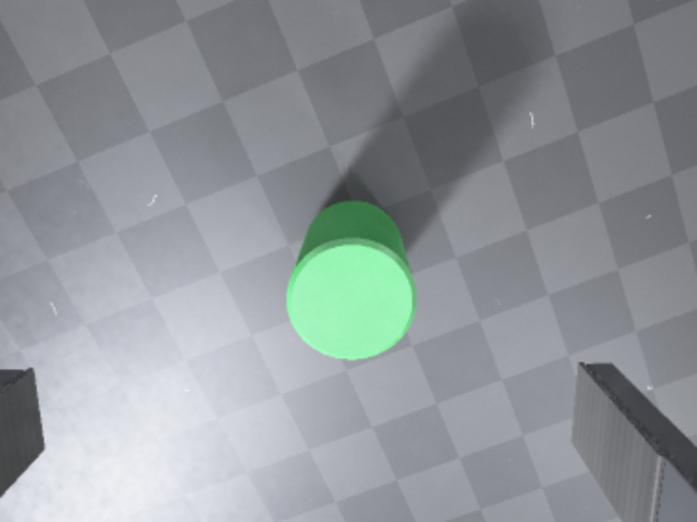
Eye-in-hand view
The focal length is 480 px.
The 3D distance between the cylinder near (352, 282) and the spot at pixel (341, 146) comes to five centimetres.
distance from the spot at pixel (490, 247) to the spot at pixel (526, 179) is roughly three centimetres
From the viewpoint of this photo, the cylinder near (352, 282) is twelve centimetres away.
